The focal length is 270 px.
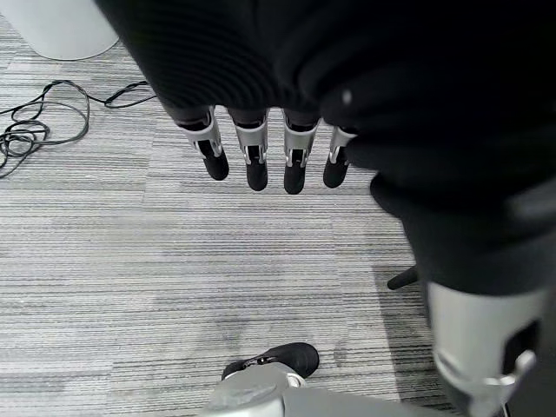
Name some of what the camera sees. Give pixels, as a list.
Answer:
- grey floor (131, 260)

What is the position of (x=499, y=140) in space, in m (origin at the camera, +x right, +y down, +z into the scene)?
(0.037, -0.015, 0.046)

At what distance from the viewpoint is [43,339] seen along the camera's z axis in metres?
0.484

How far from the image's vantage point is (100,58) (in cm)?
73.9

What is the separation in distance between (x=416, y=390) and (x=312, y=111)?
1.994 ft

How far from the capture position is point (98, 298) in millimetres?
518

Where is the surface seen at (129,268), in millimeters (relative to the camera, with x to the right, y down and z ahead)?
(-314, 87, 545)

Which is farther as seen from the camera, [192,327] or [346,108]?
[192,327]

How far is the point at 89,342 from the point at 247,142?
0.542m

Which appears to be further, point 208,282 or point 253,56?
point 208,282

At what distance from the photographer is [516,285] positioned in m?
0.053

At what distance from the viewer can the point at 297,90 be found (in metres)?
0.070

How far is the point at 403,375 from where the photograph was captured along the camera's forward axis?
523 millimetres

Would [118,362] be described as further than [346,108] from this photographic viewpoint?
Yes

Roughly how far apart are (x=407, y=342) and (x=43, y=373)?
2.216ft

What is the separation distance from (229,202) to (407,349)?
48.5cm

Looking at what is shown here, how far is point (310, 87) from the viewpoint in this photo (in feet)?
0.202

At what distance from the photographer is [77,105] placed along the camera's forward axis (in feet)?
2.199
